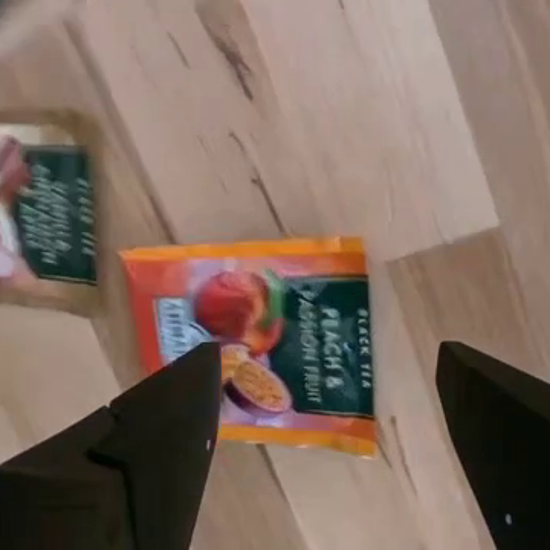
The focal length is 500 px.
gripper pushed 2 cm where it points... still short of the pale sachet at (8, 207)?
Answer: Yes.
What vertical offset, in the gripper frame, lies between the pale sachet at (8, 207) and the gripper's approach axis?
Answer: Up 2.0 cm.
Which way should I jog the tool to line it up with the pale sachet at (8, 207), left or right?
Answer: Left.
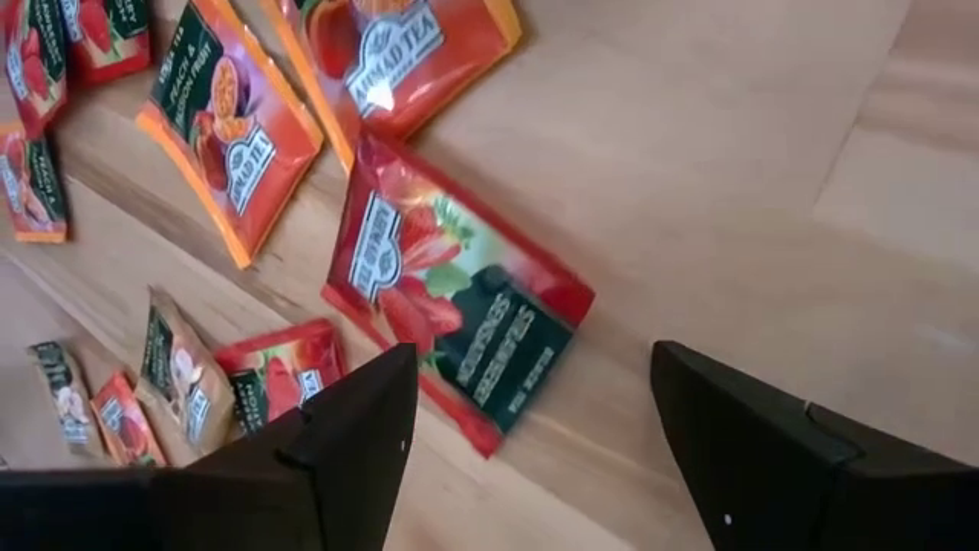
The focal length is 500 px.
gripper pushed 1 cm where it points... still short of the red sachet at (458, 312)?
Answer: Yes.
Which way should I jog the tool to line it up with the red sachet at (458, 312), left or right?
Answer: Left.
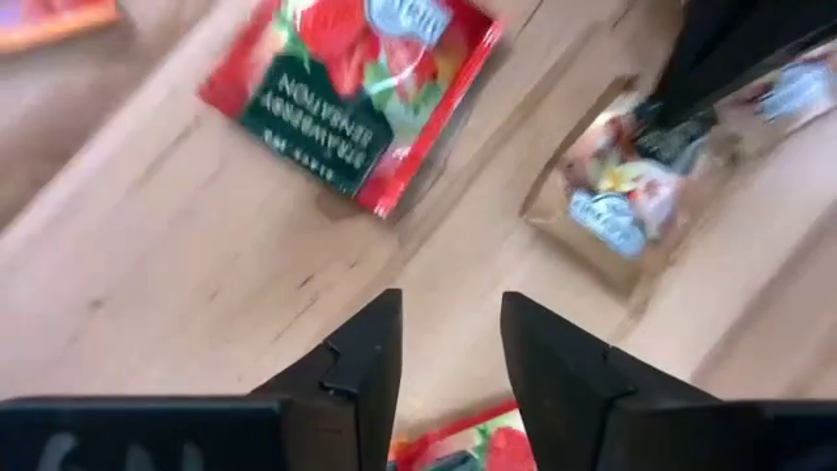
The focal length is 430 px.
gripper pushed 4 cm where it points... still short of the pale sachet at (612, 196)?
Answer: Yes.
Which way should I jog the tool to line it up with the pale sachet at (612, 196), left or right?
Answer: Right.
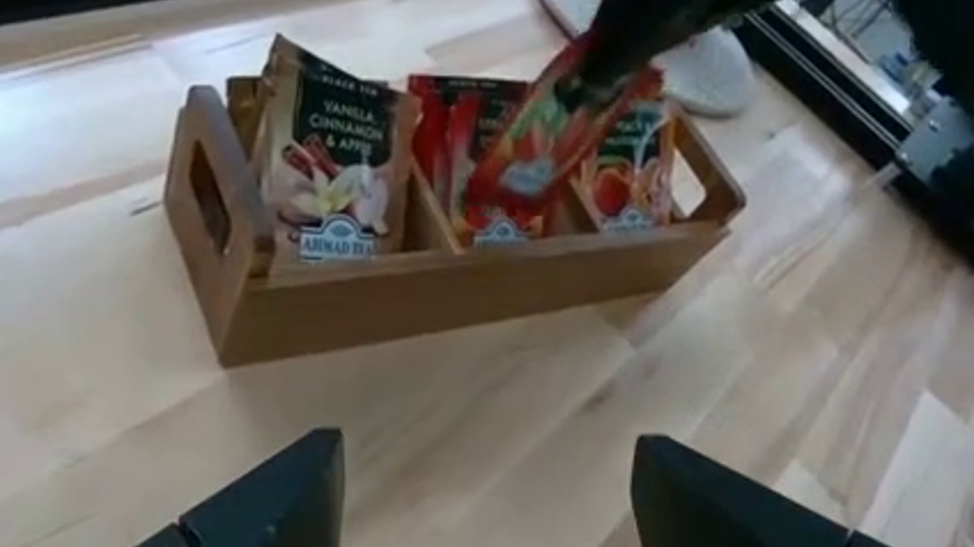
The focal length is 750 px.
gripper pushed 50 cm where it points... still short of the red sachet at (540, 134)?
Answer: No.
Which way should I jog the tool to line it up with the red sachet at (540, 134), left or right?
Answer: Right.
